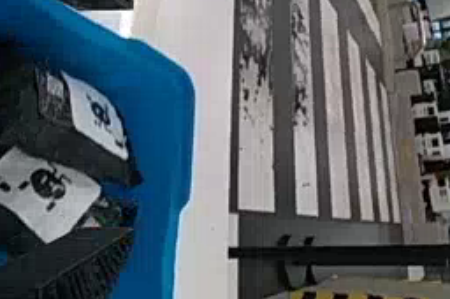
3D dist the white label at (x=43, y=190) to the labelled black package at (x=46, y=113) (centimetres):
5.5
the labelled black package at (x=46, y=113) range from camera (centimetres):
21.5
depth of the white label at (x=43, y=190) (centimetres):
23.7
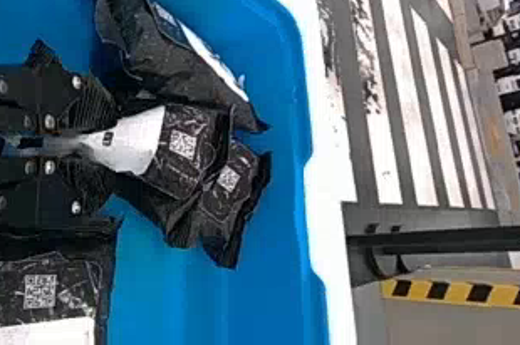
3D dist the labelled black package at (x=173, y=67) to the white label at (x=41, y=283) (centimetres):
12.6
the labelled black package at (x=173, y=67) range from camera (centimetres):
20.9
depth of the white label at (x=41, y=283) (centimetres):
15.6
